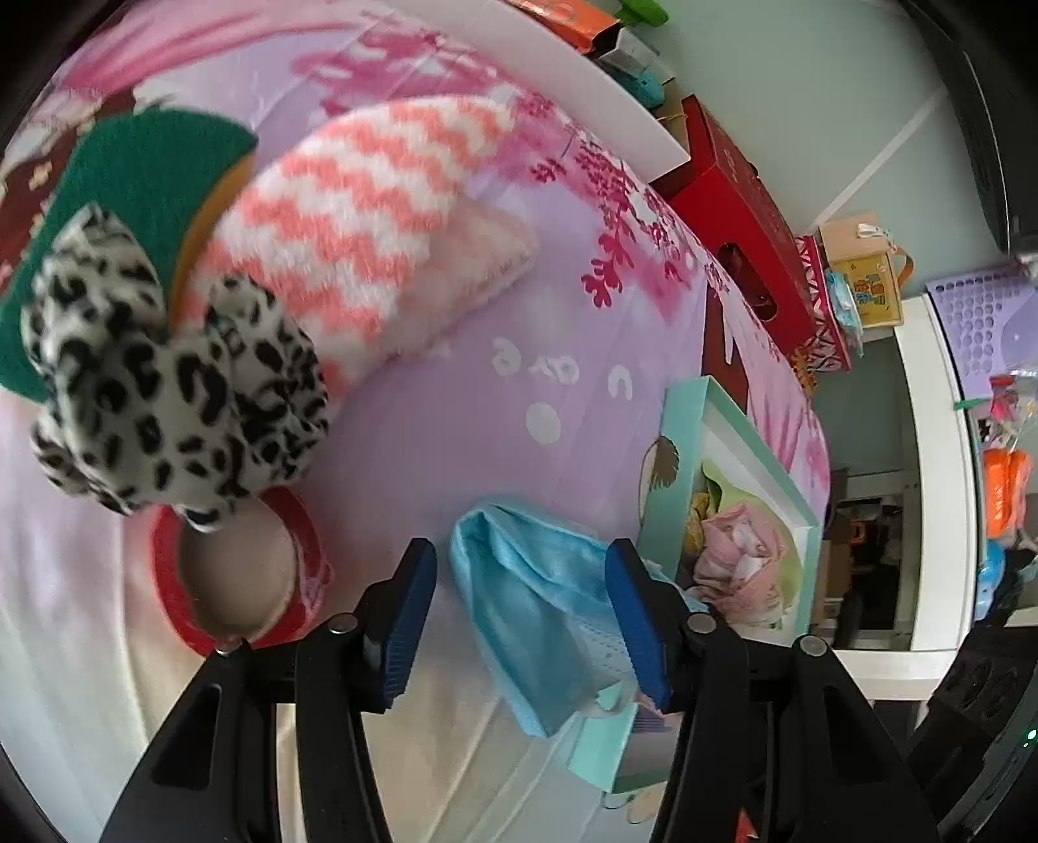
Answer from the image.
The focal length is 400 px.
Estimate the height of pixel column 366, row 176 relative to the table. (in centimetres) 3.9
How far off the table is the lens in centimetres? 12.7
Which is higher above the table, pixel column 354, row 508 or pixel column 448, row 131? pixel column 448, row 131
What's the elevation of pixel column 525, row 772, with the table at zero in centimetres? 0.0
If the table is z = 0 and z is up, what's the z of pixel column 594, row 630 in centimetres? 3.8
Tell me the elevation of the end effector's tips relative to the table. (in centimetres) 1.9
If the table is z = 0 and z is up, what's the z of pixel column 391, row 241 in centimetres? 3.5
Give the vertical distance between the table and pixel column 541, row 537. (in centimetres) 2.6
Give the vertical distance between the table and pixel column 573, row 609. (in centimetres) 3.8
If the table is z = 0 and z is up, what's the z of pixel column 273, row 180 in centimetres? 3.3
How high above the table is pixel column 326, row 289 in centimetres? 2.6
